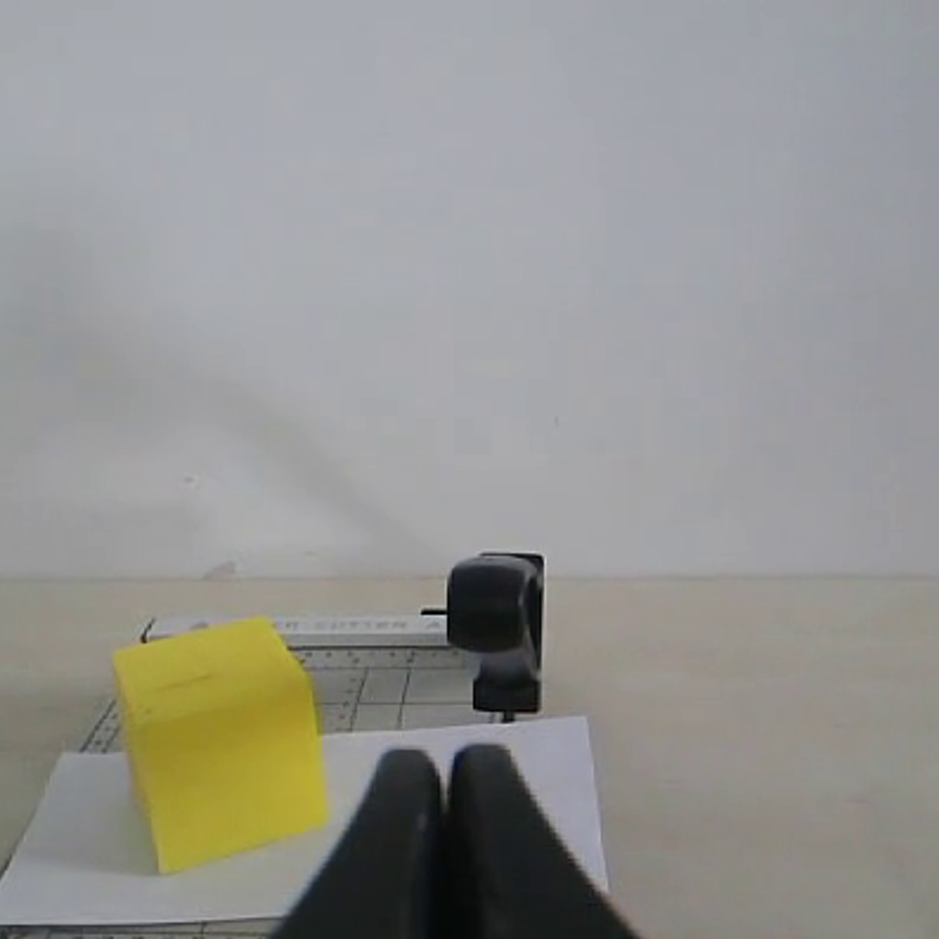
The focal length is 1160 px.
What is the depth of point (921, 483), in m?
0.65
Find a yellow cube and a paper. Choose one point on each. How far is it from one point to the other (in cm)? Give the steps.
Yellow cube: at (214, 698), depth ≈ 40.3 cm
Paper: at (83, 864), depth ≈ 41.6 cm
Difference in the image plane ≈ 7.7 cm
Depth difference = 41.6 − 40.3 = 1.3 cm
Straight-line distance = √(difference in the image plane² + depth difference²) = √(7.7² + 1.3²) = 7.8 cm
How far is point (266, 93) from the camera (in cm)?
60.3
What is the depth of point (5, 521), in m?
0.72
